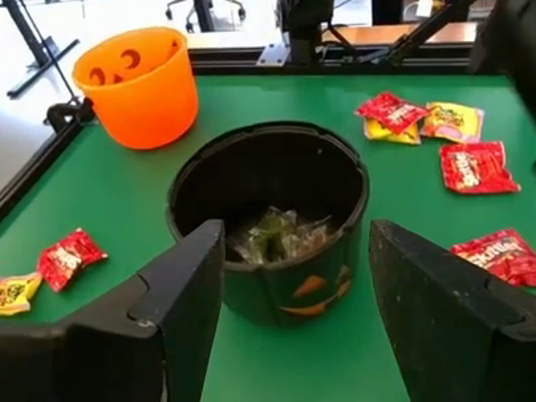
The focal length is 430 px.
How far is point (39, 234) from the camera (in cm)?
57.7
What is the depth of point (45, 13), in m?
3.817
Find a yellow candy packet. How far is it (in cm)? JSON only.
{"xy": [454, 121], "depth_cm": 56.5}
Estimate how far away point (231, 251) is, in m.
0.446
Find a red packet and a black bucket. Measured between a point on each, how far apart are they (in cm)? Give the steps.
Red packet: pixel (474, 170), depth ≈ 49.9 cm
Black bucket: pixel (283, 165), depth ≈ 45.8 cm
Offset in the image plane ≈ 22.7 cm
Depth offset = 49.9 − 45.8 = 4.1 cm
Distance = √(offset in the image plane² + depth offset²) = √(22.7² + 4.1²) = 23.1 cm
